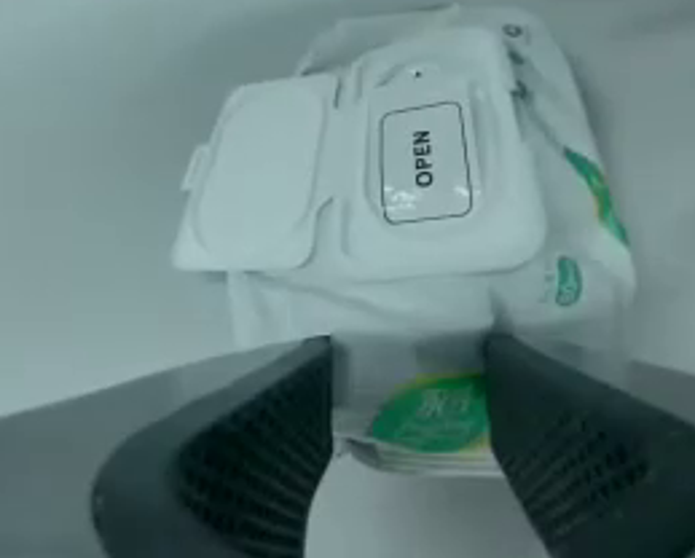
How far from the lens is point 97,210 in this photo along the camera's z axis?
193 millimetres

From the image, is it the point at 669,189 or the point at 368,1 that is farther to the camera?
the point at 368,1

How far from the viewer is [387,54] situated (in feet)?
0.455

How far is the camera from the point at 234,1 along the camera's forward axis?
0.256m

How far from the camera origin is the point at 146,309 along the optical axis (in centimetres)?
16.8

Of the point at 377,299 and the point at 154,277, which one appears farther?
the point at 154,277

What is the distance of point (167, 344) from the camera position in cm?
16.1

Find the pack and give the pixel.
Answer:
(460,156)

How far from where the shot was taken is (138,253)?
179 millimetres

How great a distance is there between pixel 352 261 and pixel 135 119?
17.9 centimetres

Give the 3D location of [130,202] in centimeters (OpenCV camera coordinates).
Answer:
(-10.7, -3.2, 19.1)

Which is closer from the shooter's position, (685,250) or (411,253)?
(411,253)

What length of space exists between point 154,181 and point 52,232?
60mm

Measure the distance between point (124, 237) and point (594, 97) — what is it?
252 millimetres

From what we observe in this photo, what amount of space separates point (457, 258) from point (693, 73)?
224 mm

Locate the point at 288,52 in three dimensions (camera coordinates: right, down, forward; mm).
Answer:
(-41, -135, 222)

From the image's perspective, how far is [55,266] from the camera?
0.183m

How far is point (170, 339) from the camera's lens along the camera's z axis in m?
0.162
